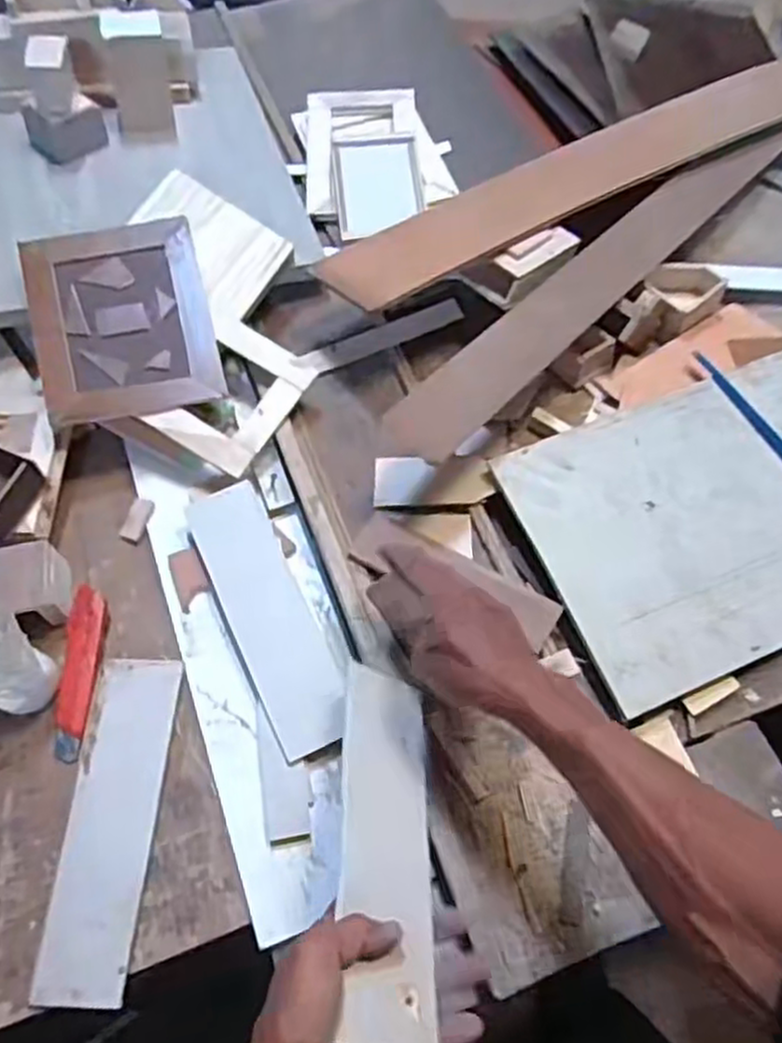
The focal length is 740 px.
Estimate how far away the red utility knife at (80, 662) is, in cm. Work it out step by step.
Opposite edges: (93, 587), (63, 762)
Actual size across the view ≈ 15.2 cm
Apparent size = sqrt((93 - 63)^2 + (762 - 587)^2) = 178 px
Distance = focal length * actual size / apparent size = 740 * 15.2 / 178 = 63.2 cm
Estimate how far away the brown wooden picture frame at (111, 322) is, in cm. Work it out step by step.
Opposite edges: (107, 230), (139, 418)
Actual size across the view ≈ 18.2 cm
Apparent size = sqrt((139 - 107)^2 + (418 - 230)^2) = 191 px
Distance = focal length * actual size / apparent size = 740 * 18.2 / 191 = 70.5 cm
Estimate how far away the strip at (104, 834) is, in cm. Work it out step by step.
Opposite edges: (142, 660), (73, 1009)
Actual size across the view ≈ 28.0 cm
Apparent size = sqrt((142 - 73)^2 + (1009 - 660)^2) = 356 px
Distance = focal length * actual size / apparent size = 740 * 28.0 / 356 = 58.2 cm
